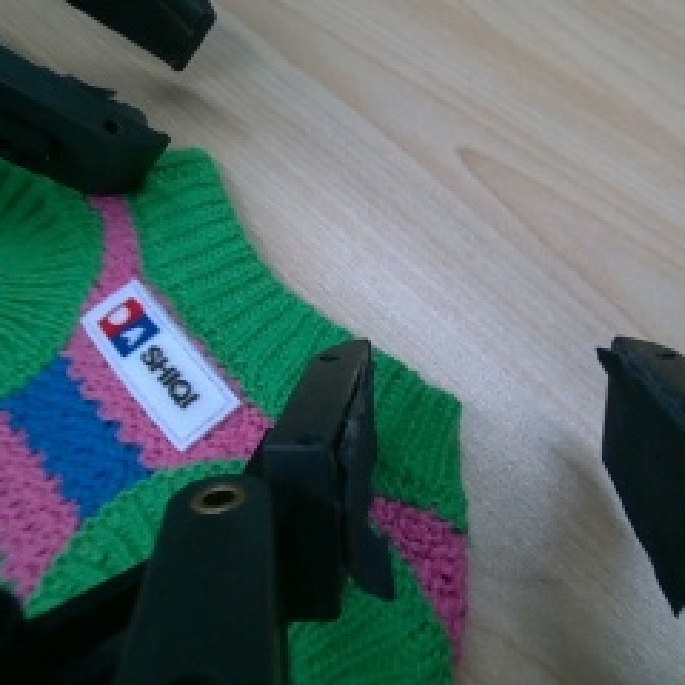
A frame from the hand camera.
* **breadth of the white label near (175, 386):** 1.3 cm
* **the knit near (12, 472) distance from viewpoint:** 9.6 cm
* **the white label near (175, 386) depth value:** 10.5 cm
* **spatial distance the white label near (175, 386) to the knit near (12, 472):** 2.7 cm
